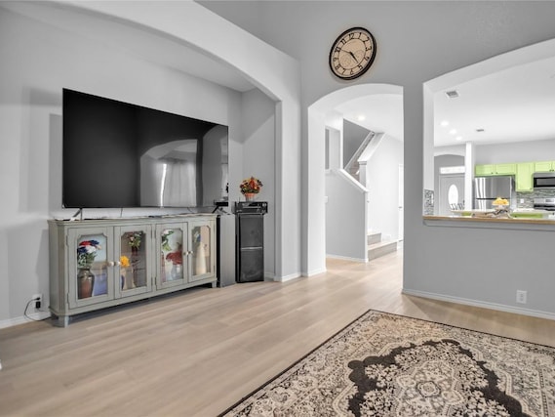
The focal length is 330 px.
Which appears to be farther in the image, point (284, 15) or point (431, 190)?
point (284, 15)

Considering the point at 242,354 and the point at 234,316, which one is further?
the point at 234,316

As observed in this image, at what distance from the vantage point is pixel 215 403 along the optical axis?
1749 mm

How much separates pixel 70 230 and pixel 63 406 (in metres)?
1.50

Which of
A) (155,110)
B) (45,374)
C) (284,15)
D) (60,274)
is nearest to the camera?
(45,374)

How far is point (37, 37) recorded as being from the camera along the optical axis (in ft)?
10.0

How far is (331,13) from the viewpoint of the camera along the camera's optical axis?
169 inches

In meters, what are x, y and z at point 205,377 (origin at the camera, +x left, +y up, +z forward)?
(0.43, -1.02, 2.01)

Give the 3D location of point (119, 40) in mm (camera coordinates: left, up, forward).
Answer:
(1585, 1687, 3373)

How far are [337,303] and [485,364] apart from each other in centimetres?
149

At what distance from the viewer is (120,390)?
6.19 ft

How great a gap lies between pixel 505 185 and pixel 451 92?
4623mm

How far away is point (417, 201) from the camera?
3.58 m

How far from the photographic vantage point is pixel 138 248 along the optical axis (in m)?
3.31

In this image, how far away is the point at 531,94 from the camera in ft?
15.1

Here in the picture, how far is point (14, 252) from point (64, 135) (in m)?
1.10

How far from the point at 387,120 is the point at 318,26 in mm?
2562

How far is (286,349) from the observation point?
236 centimetres

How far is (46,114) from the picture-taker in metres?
3.10

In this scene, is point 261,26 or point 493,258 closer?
point 493,258

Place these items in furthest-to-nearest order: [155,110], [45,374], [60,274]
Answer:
1. [155,110]
2. [60,274]
3. [45,374]

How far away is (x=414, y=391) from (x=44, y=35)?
4.10 metres

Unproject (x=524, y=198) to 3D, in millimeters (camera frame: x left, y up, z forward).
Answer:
(-6074, 241, 7911)
